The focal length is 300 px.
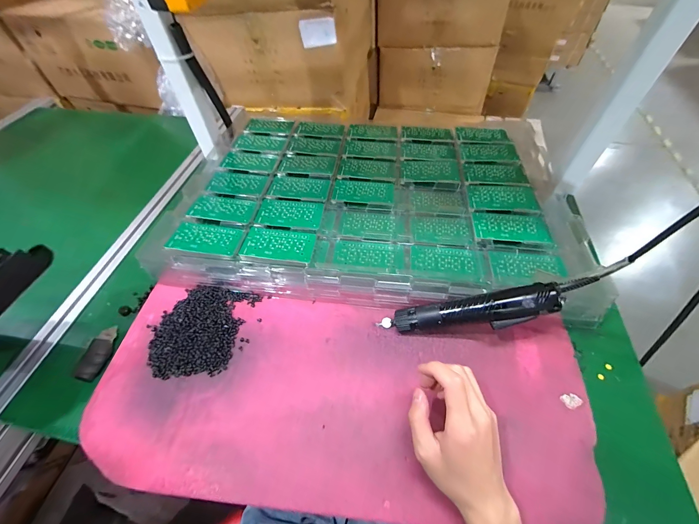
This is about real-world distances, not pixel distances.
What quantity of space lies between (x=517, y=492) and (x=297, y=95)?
1.133 m

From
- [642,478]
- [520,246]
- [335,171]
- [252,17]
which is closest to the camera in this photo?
[642,478]

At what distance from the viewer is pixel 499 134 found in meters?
0.633

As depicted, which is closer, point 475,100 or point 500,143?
point 500,143

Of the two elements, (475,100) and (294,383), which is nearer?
(294,383)

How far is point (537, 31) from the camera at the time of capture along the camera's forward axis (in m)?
1.716

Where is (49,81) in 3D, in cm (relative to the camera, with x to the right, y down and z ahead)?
(-108.5, -65.4, 108.0)

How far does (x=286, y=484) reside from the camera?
321 millimetres

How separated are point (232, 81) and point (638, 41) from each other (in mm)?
1055

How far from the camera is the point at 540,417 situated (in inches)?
13.81

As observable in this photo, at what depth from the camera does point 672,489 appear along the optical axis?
30.6 cm

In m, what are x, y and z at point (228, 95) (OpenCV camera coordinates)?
(-0.432, -0.593, 1.065)

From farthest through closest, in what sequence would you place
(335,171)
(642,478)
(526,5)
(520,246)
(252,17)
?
(526,5) > (252,17) > (335,171) > (520,246) > (642,478)

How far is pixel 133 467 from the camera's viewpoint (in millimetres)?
339

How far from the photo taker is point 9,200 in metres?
0.687

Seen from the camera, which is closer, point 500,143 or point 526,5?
point 500,143

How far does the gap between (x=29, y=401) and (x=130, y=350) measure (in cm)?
13.7

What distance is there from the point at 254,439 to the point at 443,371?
233 mm

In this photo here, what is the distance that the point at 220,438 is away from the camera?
1.156 ft

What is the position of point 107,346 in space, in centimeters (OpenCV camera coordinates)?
(-34.1, 11.9, 42.0)

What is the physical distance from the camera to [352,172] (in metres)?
0.563

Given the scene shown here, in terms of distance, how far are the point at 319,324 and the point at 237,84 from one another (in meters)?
0.983

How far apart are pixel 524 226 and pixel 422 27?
1228 millimetres
